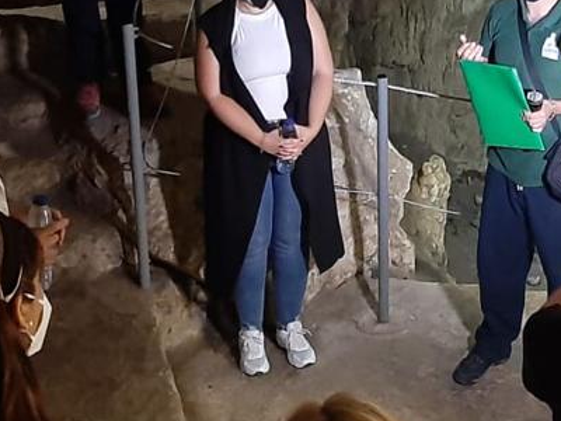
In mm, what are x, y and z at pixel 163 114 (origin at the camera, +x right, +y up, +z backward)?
(-524, 434, -5692)

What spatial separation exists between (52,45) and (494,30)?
2.56 metres

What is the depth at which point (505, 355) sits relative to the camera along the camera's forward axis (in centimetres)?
493

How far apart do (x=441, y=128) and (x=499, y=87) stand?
18.2 feet

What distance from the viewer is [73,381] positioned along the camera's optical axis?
4.68 meters

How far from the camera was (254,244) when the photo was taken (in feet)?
15.7

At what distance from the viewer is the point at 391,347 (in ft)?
17.0

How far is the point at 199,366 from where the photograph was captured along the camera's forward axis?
509 cm

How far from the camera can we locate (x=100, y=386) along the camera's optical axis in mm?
4646

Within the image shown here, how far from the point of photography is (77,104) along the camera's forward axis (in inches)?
226

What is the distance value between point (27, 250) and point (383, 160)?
3006mm

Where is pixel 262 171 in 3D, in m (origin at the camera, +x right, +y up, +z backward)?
(-0.06, 0.14, -4.67)

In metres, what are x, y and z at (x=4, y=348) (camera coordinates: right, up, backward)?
(-0.43, -0.22, -2.04)

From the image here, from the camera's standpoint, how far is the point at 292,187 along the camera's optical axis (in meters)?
4.79

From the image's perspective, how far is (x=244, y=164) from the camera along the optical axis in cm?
464

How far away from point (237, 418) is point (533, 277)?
17.2 feet

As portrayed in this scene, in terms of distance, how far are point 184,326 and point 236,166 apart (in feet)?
3.12

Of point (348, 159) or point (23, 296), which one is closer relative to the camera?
point (23, 296)

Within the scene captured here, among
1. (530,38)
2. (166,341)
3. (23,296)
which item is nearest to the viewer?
(23,296)

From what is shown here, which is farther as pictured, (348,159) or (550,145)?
(348,159)

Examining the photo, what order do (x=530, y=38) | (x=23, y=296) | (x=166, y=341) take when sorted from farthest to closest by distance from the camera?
(x=166, y=341) > (x=530, y=38) > (x=23, y=296)

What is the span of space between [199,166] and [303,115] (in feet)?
3.38

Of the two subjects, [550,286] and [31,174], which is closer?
[550,286]
